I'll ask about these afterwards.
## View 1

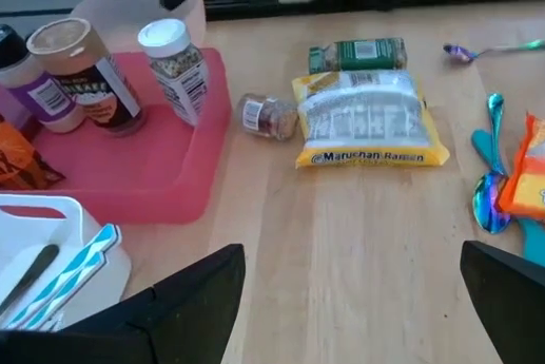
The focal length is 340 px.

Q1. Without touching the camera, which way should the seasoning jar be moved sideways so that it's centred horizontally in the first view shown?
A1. Right.

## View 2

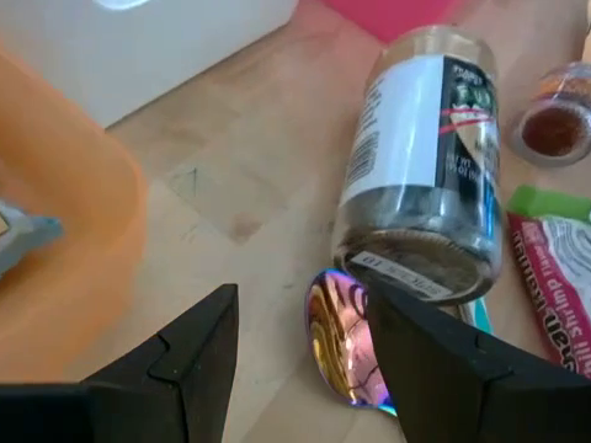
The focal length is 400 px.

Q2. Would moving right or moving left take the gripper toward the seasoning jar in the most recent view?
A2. Right.

